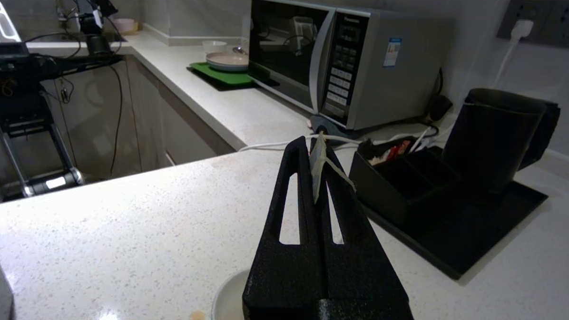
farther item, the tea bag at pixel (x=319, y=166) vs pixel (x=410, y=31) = pixel (x=410, y=31)
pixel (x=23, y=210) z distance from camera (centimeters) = 45
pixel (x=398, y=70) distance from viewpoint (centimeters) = 75
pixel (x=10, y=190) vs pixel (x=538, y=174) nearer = pixel (x=538, y=174)
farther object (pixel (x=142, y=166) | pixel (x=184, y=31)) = pixel (x=142, y=166)
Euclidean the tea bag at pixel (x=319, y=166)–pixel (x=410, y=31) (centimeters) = 73
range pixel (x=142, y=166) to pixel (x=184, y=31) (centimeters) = 80
